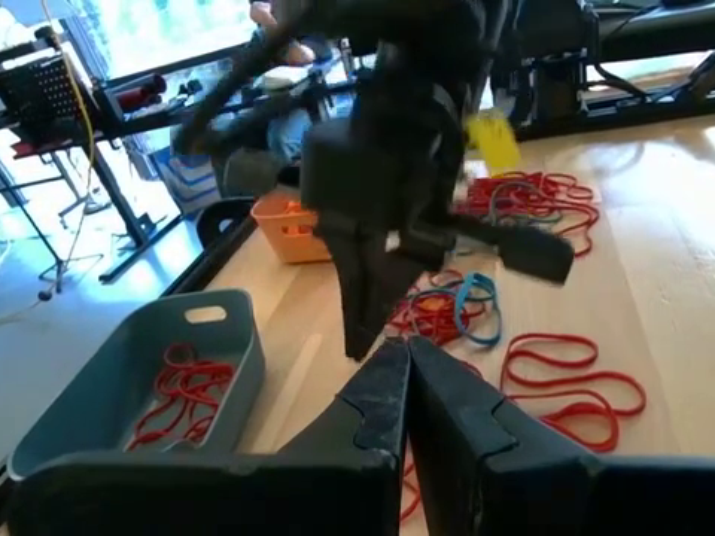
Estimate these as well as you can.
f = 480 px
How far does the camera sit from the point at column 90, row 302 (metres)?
Close to 2.407 m.
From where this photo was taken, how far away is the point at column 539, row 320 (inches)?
13.0 in, roughly.
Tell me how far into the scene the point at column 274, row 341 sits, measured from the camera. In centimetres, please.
38.7 cm or so.
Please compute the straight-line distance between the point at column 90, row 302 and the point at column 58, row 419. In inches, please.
~94.9 in
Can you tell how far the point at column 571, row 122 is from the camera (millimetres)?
Approximately 593 mm.
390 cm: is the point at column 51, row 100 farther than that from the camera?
No.
